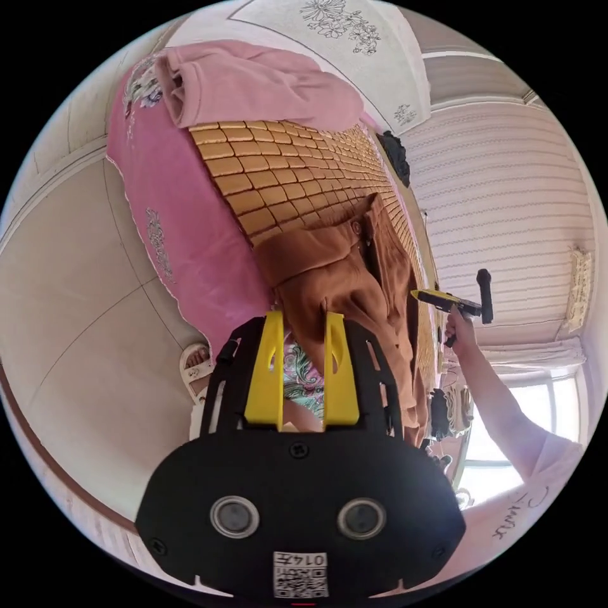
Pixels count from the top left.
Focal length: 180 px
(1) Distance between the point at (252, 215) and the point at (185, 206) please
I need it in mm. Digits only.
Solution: 71
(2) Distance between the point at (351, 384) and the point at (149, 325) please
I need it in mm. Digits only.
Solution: 661
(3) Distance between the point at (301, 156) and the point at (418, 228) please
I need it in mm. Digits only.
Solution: 1275
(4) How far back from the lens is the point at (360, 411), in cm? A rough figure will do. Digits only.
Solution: 6
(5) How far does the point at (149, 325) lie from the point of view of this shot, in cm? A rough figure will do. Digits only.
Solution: 46
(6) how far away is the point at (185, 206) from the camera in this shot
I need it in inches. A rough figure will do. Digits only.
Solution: 5
